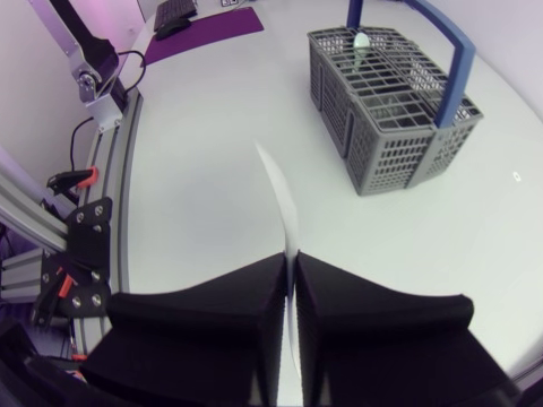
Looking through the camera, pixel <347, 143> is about 297 mm away.
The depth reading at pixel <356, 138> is 259 mm.
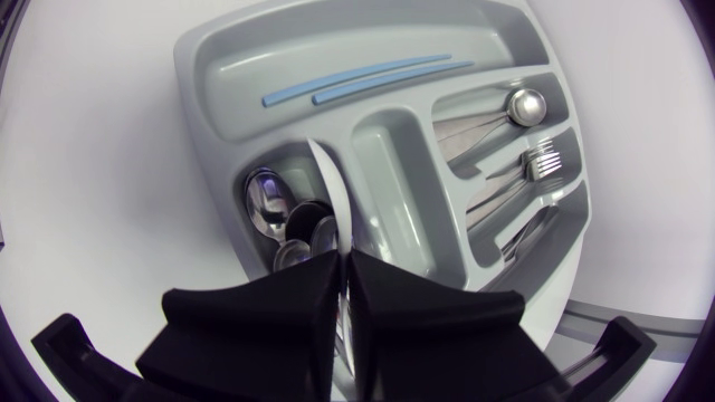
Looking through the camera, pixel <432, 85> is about 140 mm away.
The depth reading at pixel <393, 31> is 187 mm.
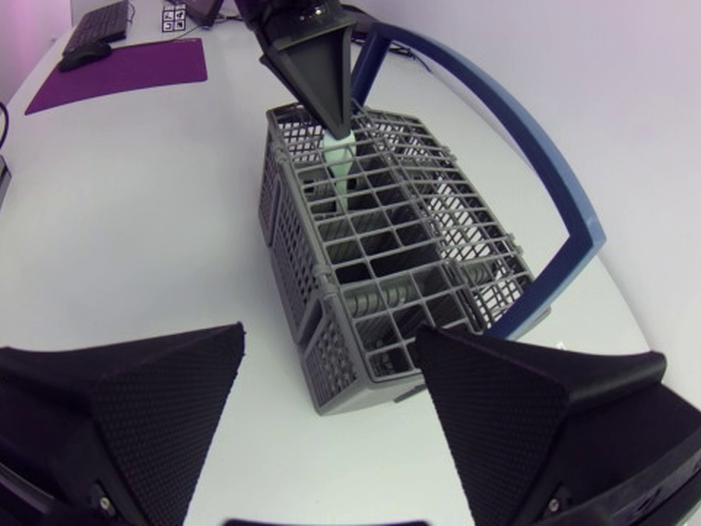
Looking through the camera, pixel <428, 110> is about 599 mm away.
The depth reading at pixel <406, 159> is 250 mm.
